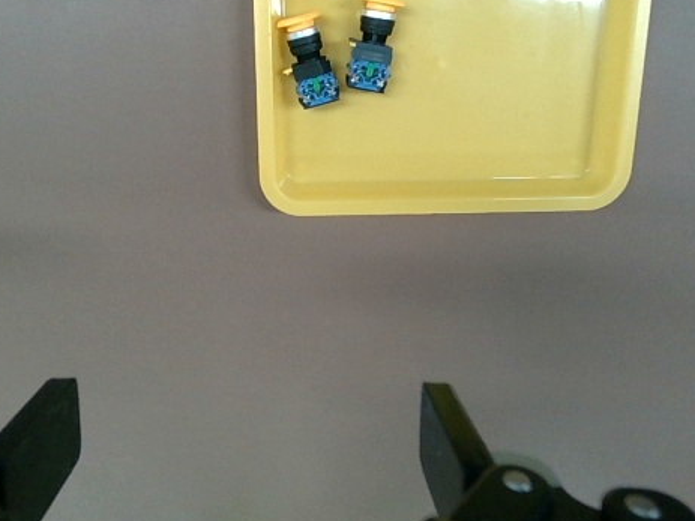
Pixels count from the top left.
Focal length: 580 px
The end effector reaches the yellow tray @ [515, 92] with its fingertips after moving 22 centimetres to the right, 10 centimetres up and 38 centimetres forward.
